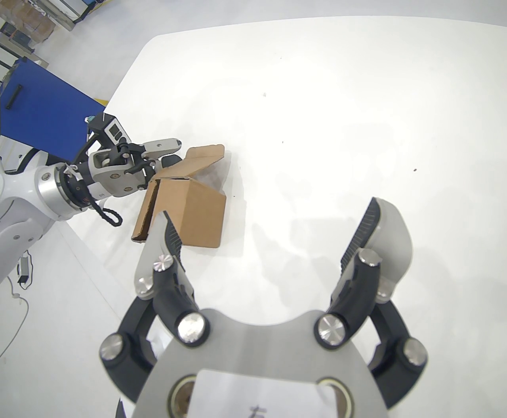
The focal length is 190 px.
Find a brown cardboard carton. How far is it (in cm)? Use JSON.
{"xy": [194, 206], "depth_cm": 24.4}
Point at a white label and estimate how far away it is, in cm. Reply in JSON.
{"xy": [219, 395], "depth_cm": 4.4}
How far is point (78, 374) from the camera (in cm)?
114.7
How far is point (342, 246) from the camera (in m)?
0.225
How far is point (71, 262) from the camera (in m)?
1.540
